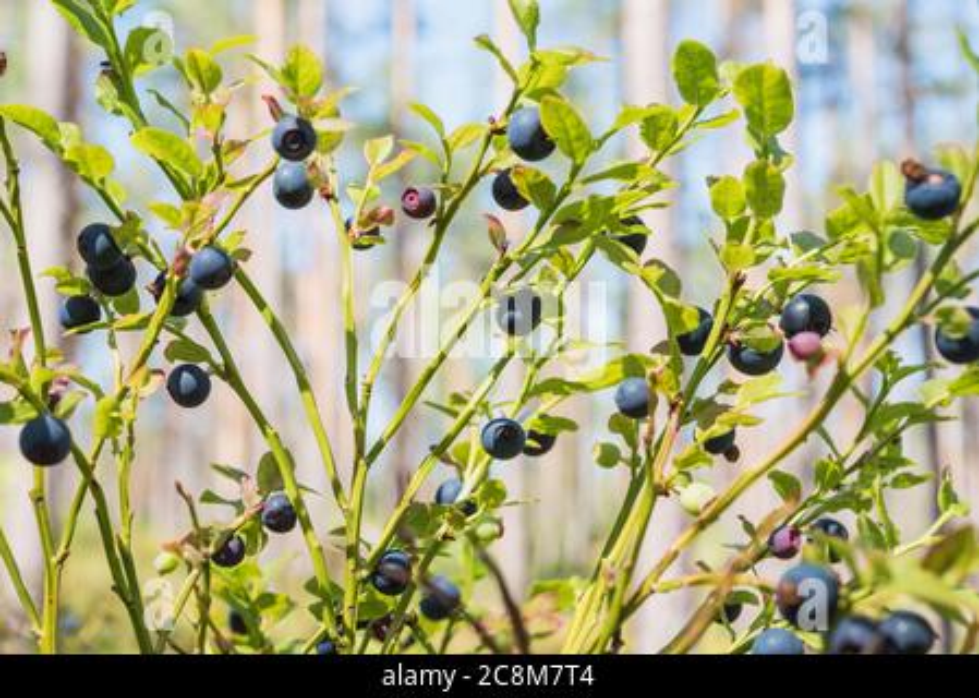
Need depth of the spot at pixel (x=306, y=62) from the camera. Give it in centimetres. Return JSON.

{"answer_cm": 32.0}

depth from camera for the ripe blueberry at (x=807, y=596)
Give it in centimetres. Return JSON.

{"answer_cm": 25.7}

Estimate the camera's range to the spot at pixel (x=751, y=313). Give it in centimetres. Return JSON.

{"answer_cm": 31.2}

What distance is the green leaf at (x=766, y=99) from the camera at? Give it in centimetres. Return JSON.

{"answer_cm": 29.0}

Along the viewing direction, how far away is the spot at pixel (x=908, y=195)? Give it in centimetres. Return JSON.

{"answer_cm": 26.5}

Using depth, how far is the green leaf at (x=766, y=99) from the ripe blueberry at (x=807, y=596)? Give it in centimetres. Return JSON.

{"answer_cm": 8.2}

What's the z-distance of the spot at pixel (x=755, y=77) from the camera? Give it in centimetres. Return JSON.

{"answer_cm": 28.6}

